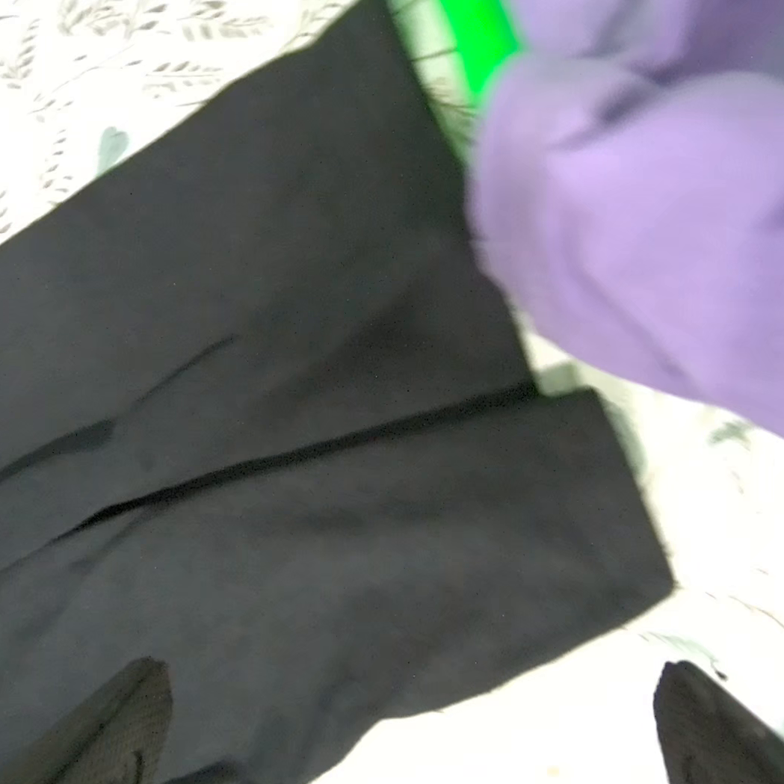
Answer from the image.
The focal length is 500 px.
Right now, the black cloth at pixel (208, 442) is 16.2cm from the gripper tips.
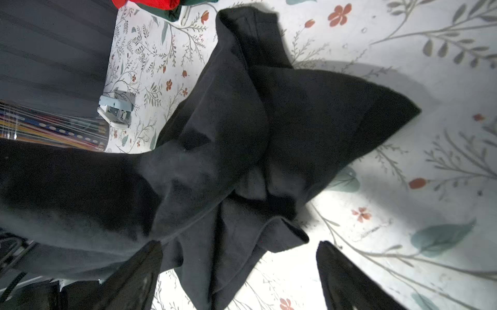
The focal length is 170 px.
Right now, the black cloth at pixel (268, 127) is 9.8cm from the gripper tips.
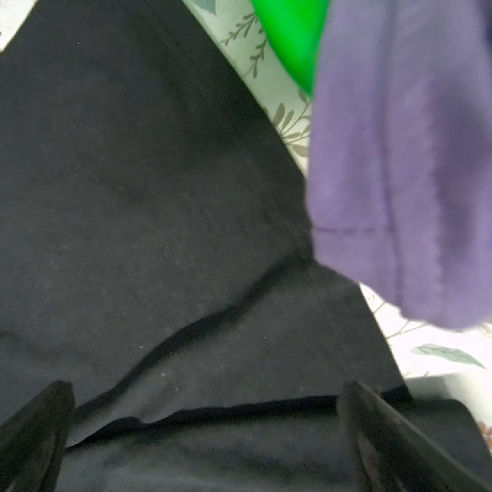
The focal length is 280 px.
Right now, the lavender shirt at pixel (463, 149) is 9.1cm from the gripper tips.
